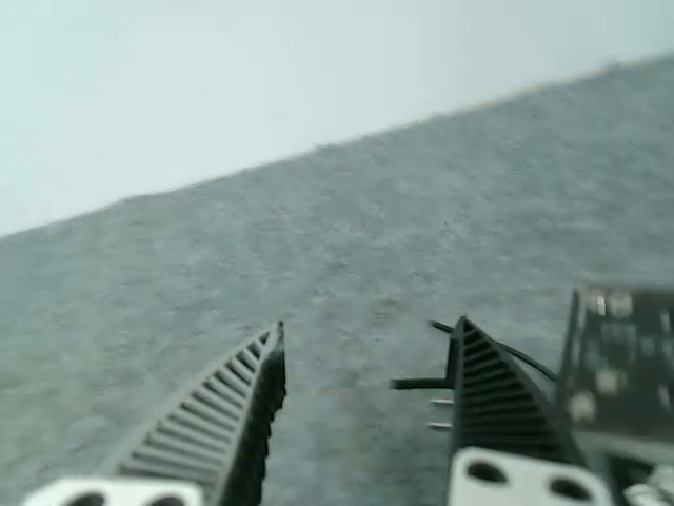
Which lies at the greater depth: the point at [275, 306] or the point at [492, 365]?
point at [275, 306]
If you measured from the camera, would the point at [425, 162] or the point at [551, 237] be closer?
point at [551, 237]
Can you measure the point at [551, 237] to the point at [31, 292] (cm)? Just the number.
40
